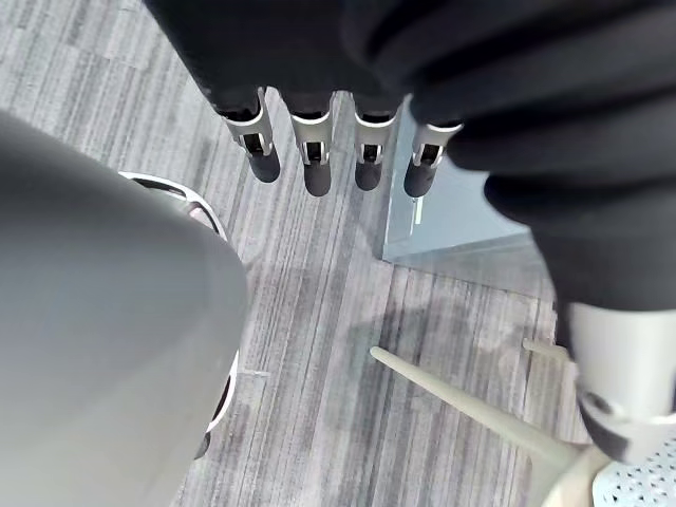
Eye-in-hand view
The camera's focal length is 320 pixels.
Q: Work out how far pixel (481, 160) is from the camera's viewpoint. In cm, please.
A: About 6.9cm from the camera.
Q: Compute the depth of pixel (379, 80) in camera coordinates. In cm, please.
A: 6.6cm or so.
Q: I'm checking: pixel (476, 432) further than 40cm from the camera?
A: Yes
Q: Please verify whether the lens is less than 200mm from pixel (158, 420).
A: Yes
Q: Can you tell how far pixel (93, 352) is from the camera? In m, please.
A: It's roughly 0.068m from the lens.
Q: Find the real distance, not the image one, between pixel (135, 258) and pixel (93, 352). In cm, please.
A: Somewhere around 2.6cm.
